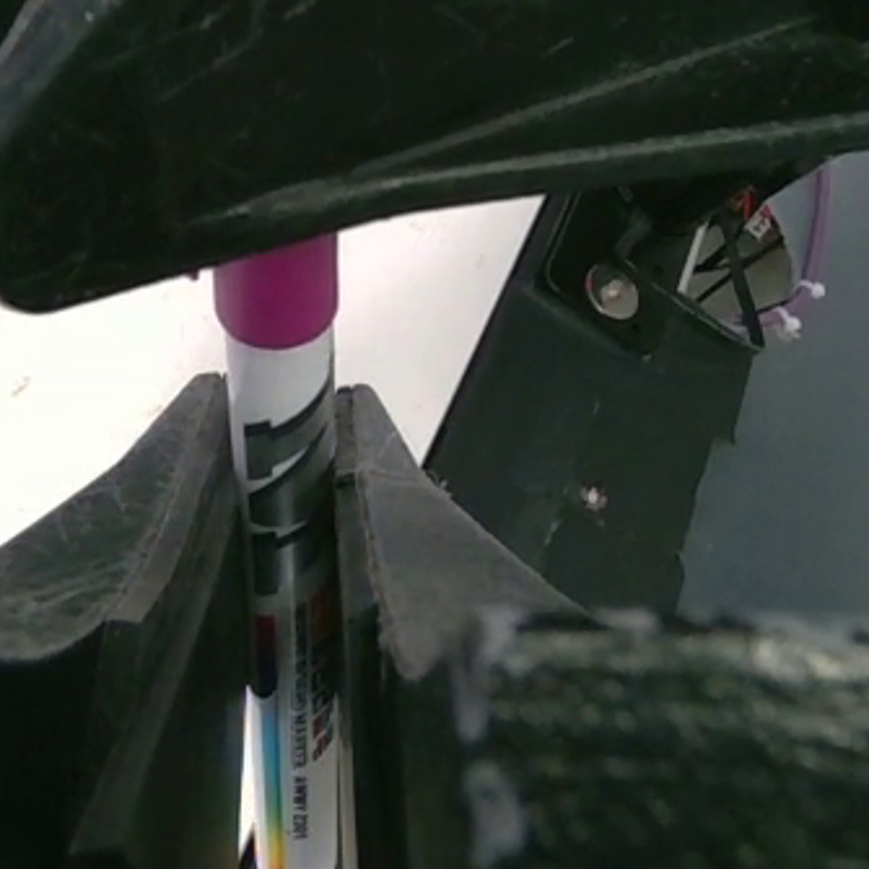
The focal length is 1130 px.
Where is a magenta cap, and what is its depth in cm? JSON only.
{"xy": [268, 286], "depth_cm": 9.6}
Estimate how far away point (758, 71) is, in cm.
8.8
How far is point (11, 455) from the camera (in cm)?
41.2
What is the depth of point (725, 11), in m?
0.087
